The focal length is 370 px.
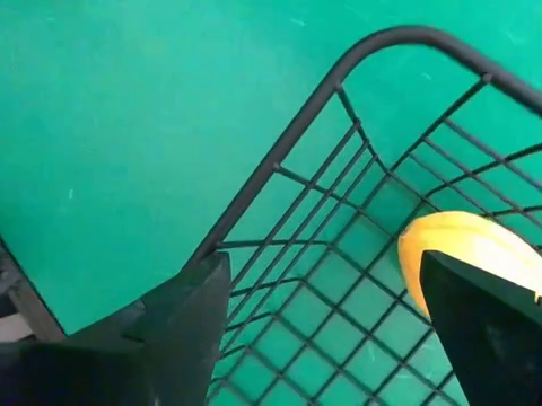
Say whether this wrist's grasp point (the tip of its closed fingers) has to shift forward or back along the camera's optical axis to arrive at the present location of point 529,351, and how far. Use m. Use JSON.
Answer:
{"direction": "back", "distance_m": 0.047}

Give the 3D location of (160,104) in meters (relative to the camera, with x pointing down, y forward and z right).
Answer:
(-0.066, 0.249, -0.073)

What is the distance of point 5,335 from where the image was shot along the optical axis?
0.280 metres

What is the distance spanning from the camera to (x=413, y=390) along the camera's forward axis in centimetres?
21.4

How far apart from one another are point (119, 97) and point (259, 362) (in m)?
0.200

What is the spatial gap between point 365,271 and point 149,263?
0.470 ft

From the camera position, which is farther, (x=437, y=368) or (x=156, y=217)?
(x=156, y=217)

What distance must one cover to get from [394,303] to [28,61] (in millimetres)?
301

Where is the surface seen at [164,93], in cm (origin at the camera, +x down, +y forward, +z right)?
(-7.3, 24.8, -7.0)

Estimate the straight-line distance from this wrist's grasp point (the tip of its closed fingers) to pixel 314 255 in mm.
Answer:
120

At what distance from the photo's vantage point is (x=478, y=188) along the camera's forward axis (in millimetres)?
202

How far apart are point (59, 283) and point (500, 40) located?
1.074 ft

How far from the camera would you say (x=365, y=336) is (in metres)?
0.219

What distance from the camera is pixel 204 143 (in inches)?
9.52

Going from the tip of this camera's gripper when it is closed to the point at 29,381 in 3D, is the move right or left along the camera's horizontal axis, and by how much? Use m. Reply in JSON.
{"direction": "left", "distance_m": 0.042}

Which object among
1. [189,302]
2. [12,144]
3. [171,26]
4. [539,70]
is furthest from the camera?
[12,144]

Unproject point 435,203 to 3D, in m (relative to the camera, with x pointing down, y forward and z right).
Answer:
(0.000, 0.208, 0.096)

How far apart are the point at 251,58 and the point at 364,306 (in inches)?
6.69

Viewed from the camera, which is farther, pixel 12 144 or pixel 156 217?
pixel 12 144

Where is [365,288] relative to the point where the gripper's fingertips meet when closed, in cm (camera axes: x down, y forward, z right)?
(3.3, 11.1, 3.9)

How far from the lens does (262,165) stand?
0.120 metres

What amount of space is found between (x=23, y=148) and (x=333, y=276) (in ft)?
0.786

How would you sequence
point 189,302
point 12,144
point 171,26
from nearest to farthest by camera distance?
point 189,302
point 171,26
point 12,144

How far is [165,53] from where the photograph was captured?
24.7cm

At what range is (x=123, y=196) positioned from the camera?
257mm

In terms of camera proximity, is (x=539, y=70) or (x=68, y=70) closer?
(x=539, y=70)

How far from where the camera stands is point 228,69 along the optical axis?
0.237 metres
